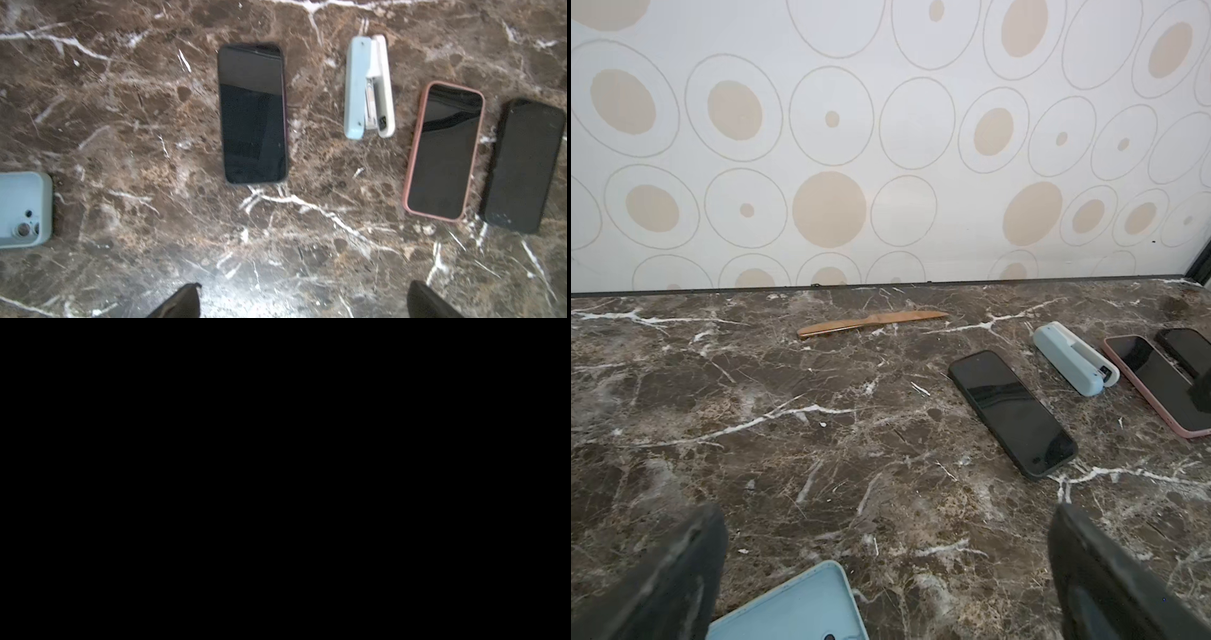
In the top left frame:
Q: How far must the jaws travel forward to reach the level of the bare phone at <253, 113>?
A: ~18.3 cm.
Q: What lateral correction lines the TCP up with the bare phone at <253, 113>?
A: Left: 5.3 cm.
